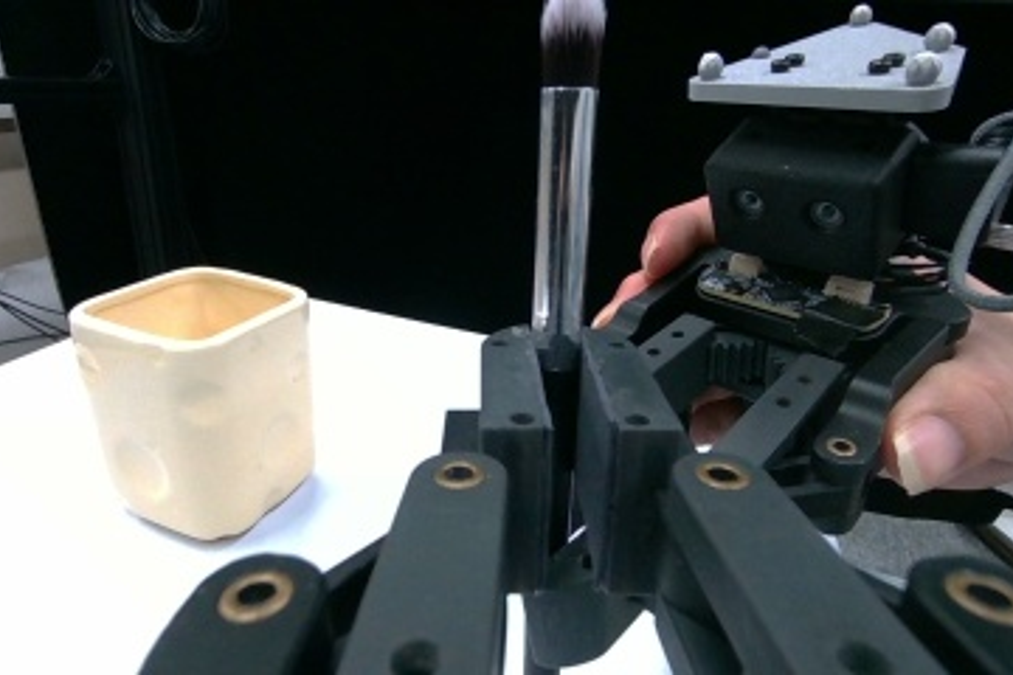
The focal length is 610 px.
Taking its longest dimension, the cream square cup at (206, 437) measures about 13.8 centimeters.
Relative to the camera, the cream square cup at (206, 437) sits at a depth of 26.7 centimeters.
